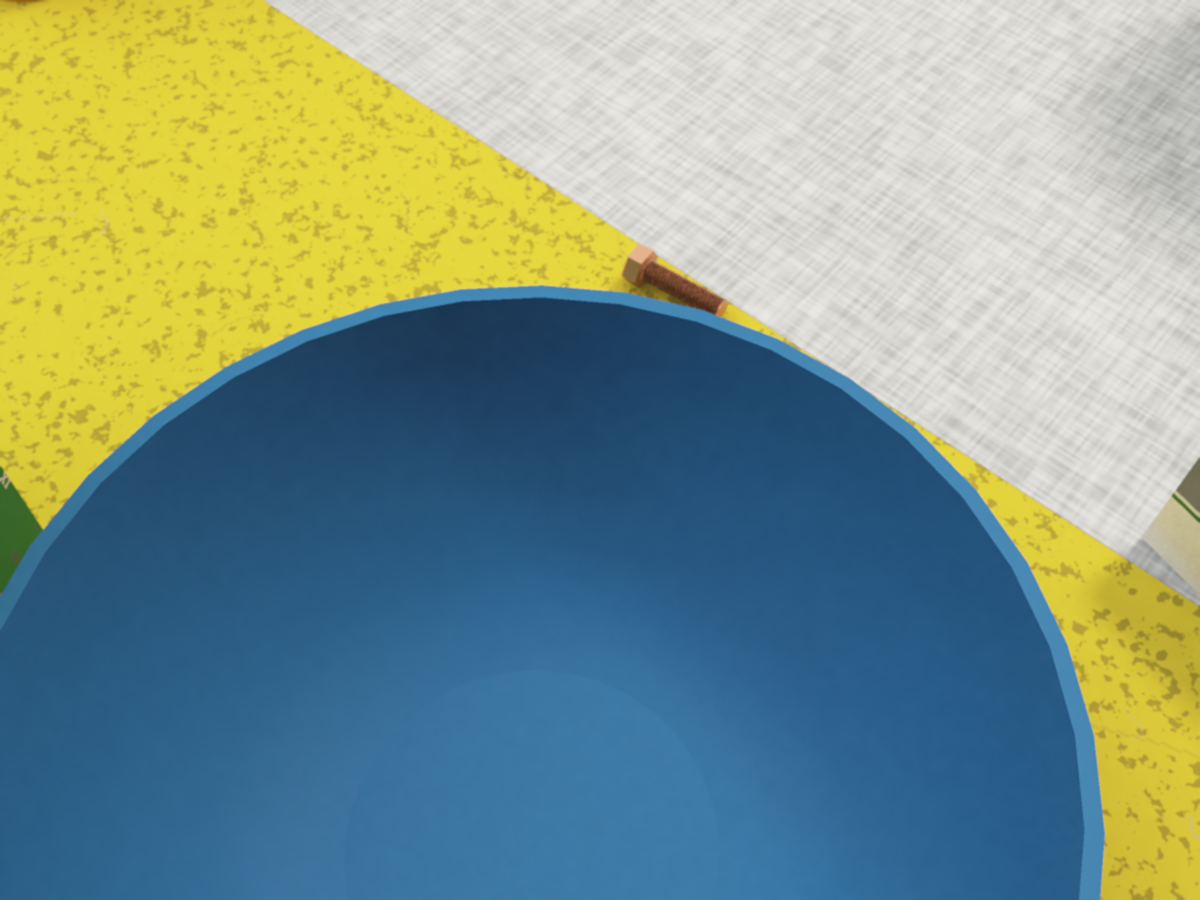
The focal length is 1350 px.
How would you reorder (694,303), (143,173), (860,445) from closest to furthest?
(860,445)
(694,303)
(143,173)

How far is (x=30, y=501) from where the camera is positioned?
0.303m

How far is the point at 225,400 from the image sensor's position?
9.64 inches

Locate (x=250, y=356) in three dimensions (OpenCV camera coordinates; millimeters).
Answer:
(-64, -17, 246)

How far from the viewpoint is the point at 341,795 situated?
0.263 m

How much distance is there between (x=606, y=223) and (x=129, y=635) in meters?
0.167

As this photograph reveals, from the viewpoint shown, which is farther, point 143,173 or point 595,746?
point 143,173

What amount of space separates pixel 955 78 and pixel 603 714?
219 mm

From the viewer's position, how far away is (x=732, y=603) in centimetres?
27.4

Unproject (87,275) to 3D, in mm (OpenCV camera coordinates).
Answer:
(-129, -44, 339)

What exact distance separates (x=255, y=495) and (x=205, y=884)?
0.071 meters

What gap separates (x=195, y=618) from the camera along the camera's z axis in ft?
0.833

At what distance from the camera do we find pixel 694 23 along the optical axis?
0.396m

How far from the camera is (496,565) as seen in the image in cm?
28.2

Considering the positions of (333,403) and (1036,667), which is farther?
(333,403)

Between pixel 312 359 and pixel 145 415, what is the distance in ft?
0.276

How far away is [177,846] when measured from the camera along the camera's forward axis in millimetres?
241
